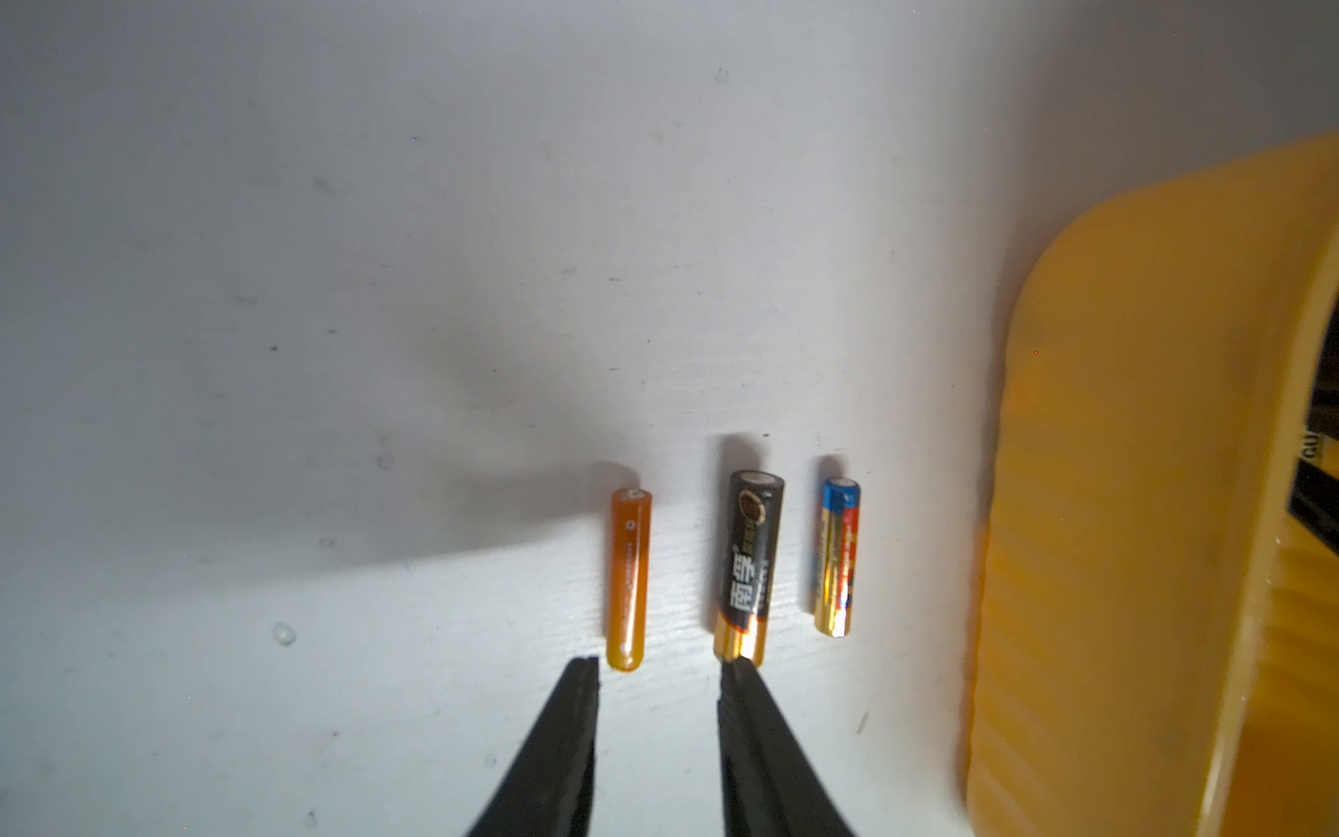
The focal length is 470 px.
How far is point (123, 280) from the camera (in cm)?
9.1
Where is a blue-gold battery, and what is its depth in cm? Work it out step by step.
Location: (838, 557)
Edge pixels: (831, 636), (842, 478)
Size in the image = sqrt((842 - 831)^2 + (636 - 478)^2) = 158 px
Real size: about 4.4 cm
Distance from the camera = focal length * real size / size in the image = 470 * 4.4 / 158 = 13.1 cm
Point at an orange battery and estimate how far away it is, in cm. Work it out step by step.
Location: (628, 579)
Edge pixels: (624, 672), (632, 488)
Size in the image = sqrt((632 - 624)^2 + (672 - 488)^2) = 184 px
Real size: about 4.6 cm
Distance from the camera = focal length * real size / size in the image = 470 * 4.6 / 184 = 11.8 cm
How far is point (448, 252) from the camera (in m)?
0.10
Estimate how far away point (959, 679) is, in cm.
16.1
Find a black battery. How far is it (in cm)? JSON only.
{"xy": [750, 565], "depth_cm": 12.0}
